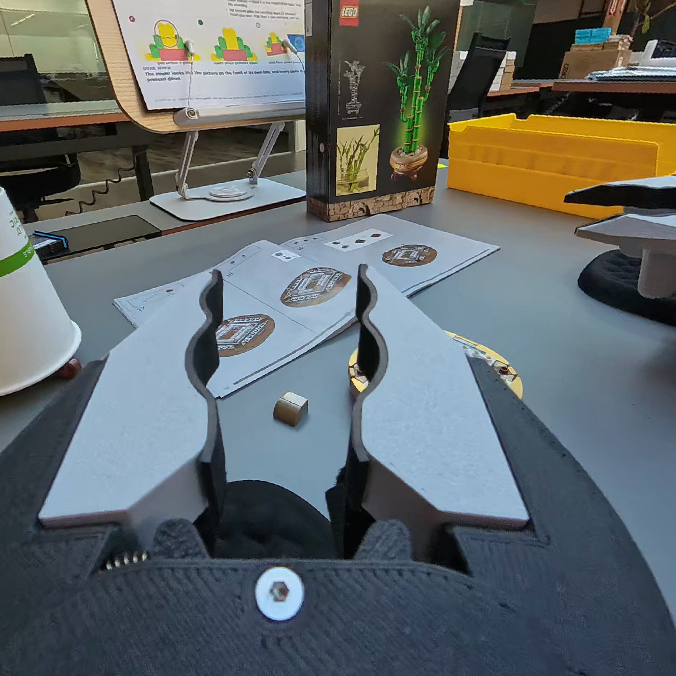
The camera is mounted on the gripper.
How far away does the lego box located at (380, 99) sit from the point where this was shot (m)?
Approximately 0.507 m.

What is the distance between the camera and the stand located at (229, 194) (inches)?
24.5 in.

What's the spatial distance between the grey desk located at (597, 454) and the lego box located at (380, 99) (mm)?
Roughly 456 mm.

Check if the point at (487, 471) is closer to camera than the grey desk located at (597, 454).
yep

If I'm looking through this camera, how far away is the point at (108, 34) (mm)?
It's about 406 mm away.

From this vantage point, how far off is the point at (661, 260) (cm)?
Approximately 28.2 cm.

